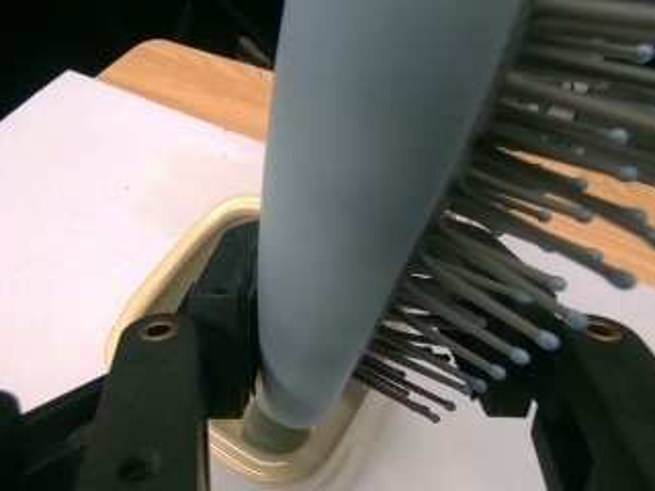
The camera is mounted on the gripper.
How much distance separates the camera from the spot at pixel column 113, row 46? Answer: It's roughly 1.163 m from the lens.
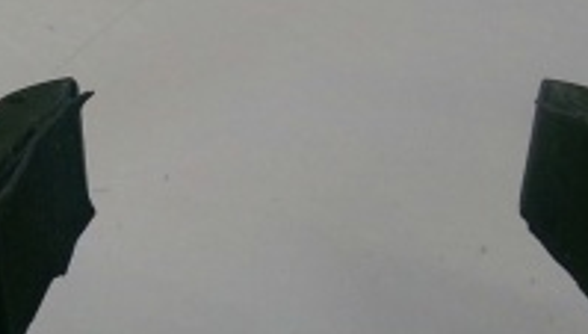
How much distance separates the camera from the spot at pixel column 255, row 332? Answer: It's roughly 0.164 m from the lens.
